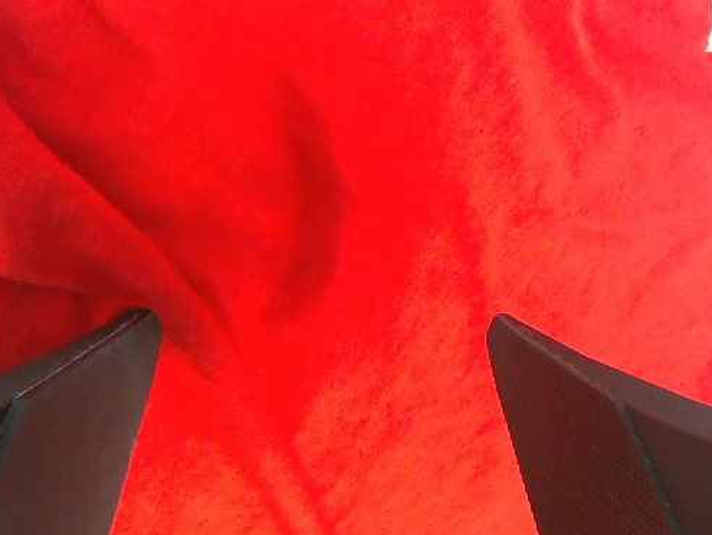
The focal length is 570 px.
Prompt: The spot at 23,62 further away than the spot at 708,450?
Response: Yes

Prompt: Does the gap between the lens and the spot at 368,308 exceed 28 cm?
Response: No

Prompt: Checking: how far is the spot at 143,291 from my camera right now? No need to be exact.
Response: ~14 cm

Prompt: Depth estimate for the spot at 56,229, please. No need to be exact.
Response: ~12 cm

